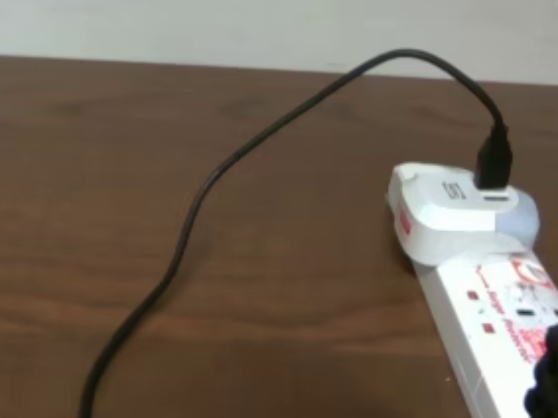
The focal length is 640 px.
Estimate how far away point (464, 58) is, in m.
0.61
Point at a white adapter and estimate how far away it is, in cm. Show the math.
Location: (468, 227)
Opposite edges: (440, 331), (553, 284)
Apparent span = sqrt((553 - 440)**2 + (331 - 284)**2) = 122 px
Real span ~ 6.3 cm
Distance = focal length * real span / apparent span = 640 * 6.3 / 122 = 33.0 cm
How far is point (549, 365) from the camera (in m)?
0.09
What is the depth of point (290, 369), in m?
0.31
